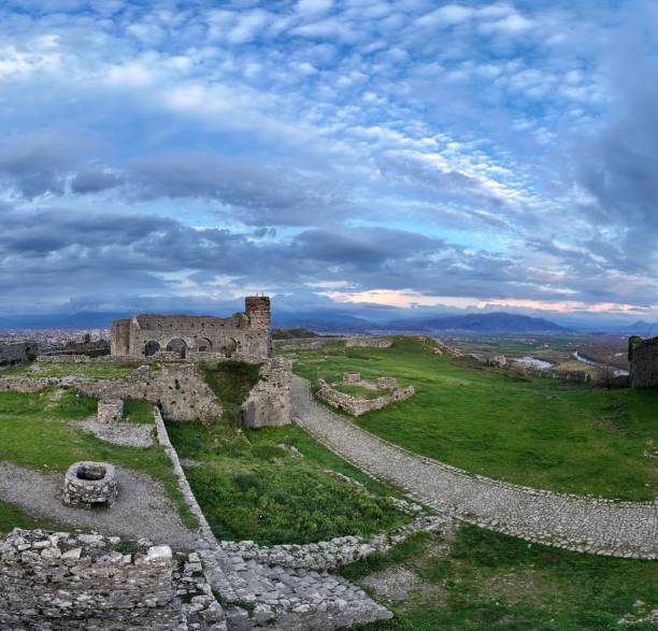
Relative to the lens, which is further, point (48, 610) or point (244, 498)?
point (244, 498)

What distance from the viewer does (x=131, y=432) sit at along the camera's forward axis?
72.4 ft

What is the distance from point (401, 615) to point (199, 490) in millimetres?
8557

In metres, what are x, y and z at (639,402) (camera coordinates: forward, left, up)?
(36.88, -21.03, -5.90)

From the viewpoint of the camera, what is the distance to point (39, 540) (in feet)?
39.4

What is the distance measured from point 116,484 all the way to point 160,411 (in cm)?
1104

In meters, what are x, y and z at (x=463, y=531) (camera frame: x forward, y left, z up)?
(21.00, -5.21, -8.34)

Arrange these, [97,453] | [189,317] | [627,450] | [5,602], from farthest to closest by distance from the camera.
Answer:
[189,317] → [627,450] → [97,453] → [5,602]

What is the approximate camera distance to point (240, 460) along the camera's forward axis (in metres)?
24.3

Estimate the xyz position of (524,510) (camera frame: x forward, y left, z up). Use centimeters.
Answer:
(2289, -821, -819)

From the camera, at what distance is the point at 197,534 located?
48.1 feet

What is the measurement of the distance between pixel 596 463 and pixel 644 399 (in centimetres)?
1251

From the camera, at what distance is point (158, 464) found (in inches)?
761

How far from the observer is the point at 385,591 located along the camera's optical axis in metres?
16.0

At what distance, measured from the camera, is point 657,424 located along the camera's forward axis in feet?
107

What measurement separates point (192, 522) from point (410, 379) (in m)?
35.0

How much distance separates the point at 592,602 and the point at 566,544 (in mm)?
4438

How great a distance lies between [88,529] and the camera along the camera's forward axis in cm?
1385

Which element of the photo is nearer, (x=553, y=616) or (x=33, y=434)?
(x=553, y=616)

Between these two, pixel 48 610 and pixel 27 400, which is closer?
pixel 48 610

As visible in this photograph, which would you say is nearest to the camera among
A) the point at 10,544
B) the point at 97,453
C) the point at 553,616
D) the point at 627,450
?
the point at 10,544

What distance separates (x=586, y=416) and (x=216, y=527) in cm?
2862

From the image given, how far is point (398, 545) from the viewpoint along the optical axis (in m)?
19.1
